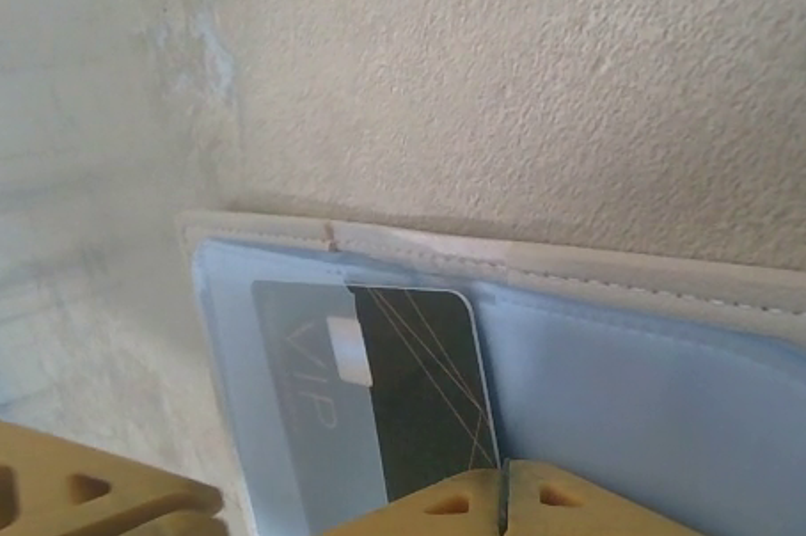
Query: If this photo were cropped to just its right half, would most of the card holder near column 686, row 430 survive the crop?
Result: Yes
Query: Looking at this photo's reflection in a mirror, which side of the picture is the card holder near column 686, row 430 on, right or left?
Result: Left
